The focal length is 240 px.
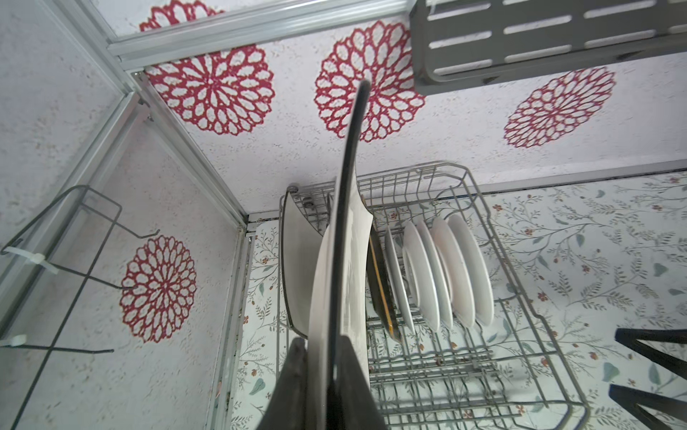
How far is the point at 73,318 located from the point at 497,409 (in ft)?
2.049

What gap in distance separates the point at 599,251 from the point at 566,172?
205 mm

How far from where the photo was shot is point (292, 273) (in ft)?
1.179

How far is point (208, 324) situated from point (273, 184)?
0.337 metres

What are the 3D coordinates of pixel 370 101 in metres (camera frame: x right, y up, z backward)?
(0.087, 0.193, -0.444)

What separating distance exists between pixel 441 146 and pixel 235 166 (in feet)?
1.543

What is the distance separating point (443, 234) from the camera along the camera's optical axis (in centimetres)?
37.9

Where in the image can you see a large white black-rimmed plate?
(346, 223)

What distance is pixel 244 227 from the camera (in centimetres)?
69.7

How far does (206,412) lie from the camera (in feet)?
1.650

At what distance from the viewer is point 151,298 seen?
40.4 centimetres

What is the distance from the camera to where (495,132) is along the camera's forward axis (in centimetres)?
51.4

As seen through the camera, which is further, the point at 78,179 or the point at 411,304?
the point at 411,304

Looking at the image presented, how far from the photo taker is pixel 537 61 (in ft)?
0.969

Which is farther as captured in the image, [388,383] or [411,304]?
[411,304]

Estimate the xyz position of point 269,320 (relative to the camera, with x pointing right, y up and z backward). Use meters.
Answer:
(-0.118, -0.221, -0.530)

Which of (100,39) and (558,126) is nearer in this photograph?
(100,39)

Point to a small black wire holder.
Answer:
(88, 276)

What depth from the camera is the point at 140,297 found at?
385mm
